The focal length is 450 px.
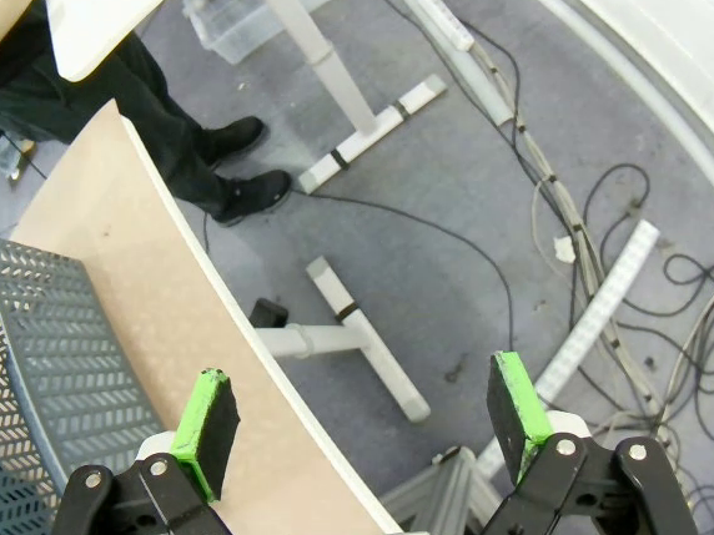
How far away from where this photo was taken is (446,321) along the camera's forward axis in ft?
3.768

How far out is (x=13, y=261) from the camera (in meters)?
0.299

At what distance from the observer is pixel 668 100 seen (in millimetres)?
1007

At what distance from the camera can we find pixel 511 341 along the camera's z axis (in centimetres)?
109.3

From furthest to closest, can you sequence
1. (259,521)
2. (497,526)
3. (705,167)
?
(705,167), (259,521), (497,526)

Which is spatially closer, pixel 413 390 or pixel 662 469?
pixel 662 469

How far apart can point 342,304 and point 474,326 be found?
0.352 meters

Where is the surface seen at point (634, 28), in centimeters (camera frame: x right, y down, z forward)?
(74.8, -65.6, 94.4)

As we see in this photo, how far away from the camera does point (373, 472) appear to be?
1148 mm

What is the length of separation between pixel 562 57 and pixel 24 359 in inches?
54.78

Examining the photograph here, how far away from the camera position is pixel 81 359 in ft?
1.012

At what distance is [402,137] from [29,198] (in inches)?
69.71

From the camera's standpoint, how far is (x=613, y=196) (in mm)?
1057

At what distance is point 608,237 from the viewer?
1050 mm

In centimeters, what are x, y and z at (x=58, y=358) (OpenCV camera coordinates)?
(-22.5, 6.7, 28.4)

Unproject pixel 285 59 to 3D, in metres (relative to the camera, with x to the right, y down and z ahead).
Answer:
(-0.245, -0.701, 1.410)

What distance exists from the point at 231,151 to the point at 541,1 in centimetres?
109.6

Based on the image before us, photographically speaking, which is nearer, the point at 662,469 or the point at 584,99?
the point at 662,469

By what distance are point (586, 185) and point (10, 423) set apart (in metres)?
1.279

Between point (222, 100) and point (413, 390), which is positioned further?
point (222, 100)

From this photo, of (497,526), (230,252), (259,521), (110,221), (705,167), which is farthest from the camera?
(230,252)

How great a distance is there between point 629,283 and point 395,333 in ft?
2.065

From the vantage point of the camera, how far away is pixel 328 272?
123.5 cm
